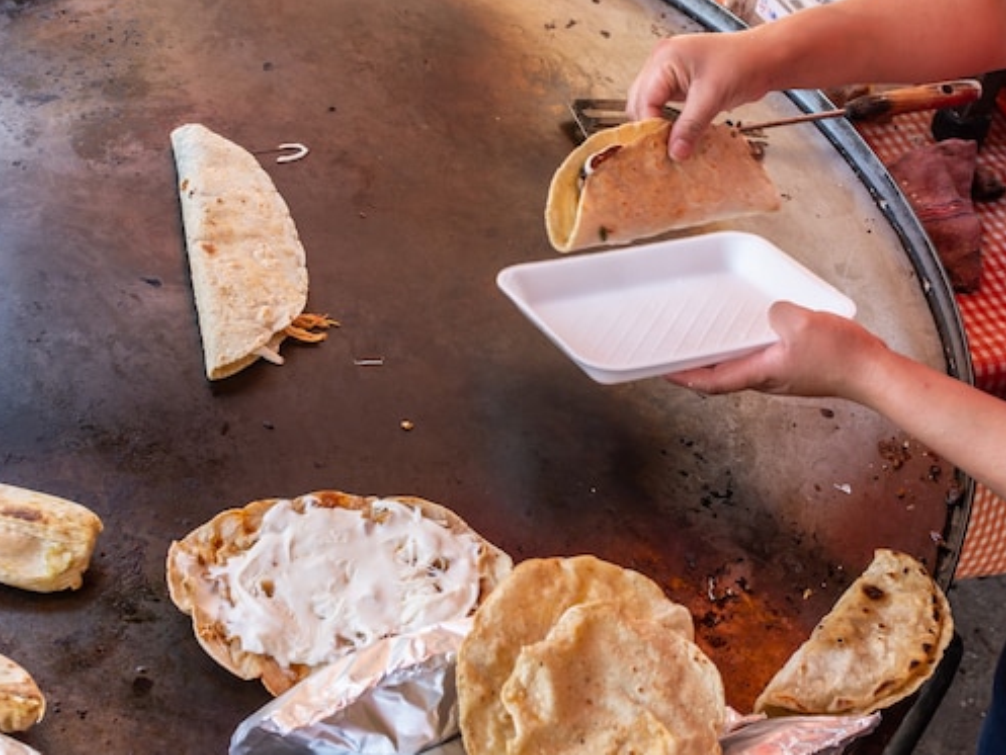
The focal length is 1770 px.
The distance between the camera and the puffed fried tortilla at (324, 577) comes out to 38.9 in.
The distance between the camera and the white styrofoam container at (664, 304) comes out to 44.6 in.
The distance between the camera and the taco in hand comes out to 46.2 in.
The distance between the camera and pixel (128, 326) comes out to 43.0 in.
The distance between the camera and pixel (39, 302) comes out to 42.8 in.
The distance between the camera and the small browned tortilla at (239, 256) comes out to 45.0 in.
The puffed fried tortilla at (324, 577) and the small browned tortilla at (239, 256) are 10.0 in apart.
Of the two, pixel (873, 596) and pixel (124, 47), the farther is pixel (124, 47).
